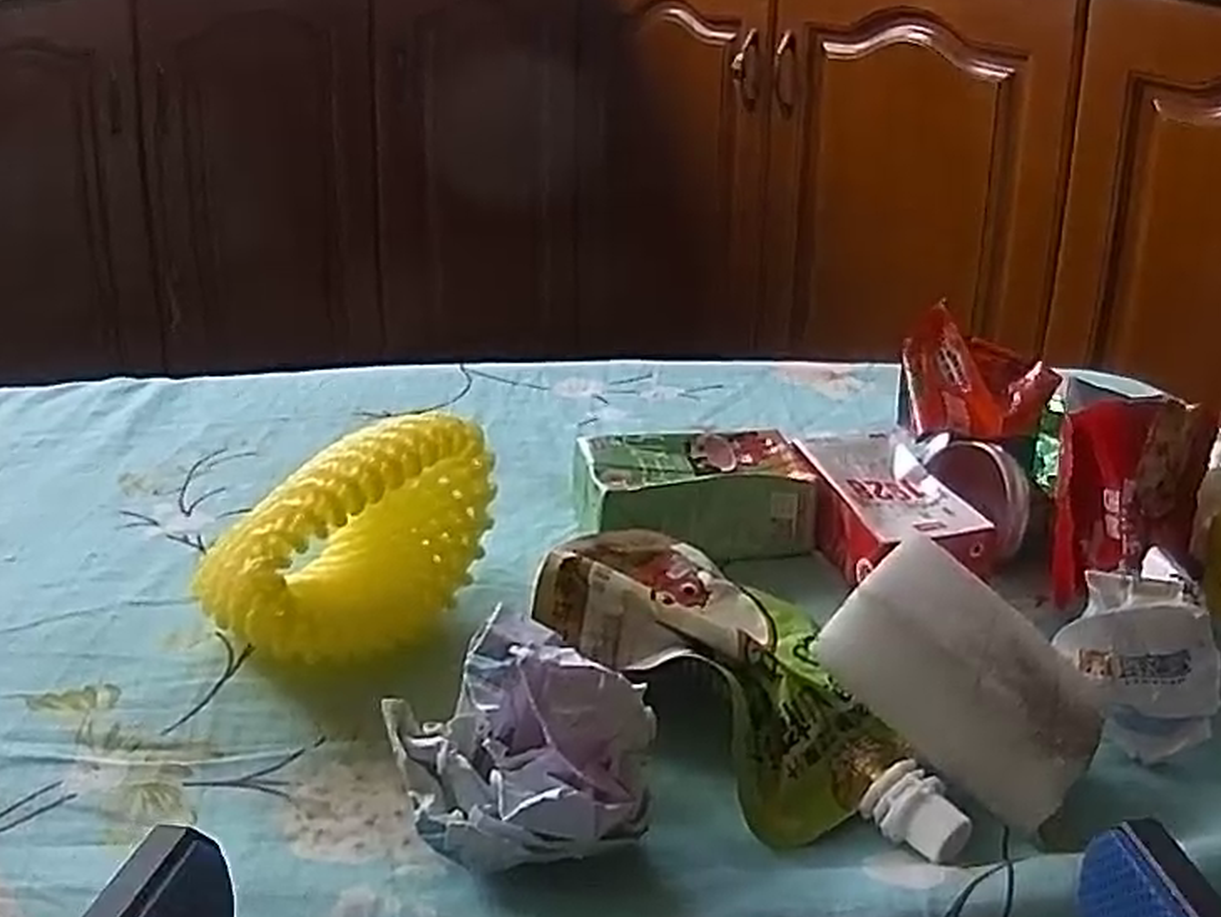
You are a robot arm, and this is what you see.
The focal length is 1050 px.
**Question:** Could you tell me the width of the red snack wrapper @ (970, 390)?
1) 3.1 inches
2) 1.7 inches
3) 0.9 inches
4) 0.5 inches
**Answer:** 2

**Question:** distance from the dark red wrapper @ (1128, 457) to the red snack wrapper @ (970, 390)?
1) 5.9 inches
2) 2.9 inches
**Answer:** 2

